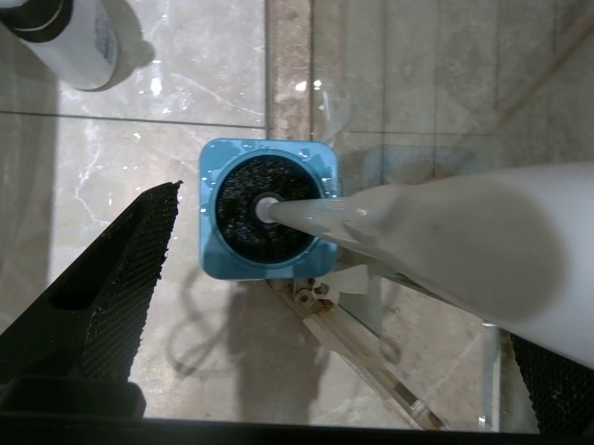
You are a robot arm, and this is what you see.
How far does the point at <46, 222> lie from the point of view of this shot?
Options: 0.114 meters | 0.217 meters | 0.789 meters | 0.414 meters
0.414 meters
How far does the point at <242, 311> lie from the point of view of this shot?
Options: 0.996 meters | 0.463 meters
0.463 meters
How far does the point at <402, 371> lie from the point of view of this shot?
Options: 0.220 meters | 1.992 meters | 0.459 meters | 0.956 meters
0.220 meters
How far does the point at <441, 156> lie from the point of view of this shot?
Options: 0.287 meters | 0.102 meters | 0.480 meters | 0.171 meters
0.480 meters
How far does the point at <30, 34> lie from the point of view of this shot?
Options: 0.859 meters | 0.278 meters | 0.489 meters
0.278 meters
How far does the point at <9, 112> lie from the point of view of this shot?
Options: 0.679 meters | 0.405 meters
0.405 meters
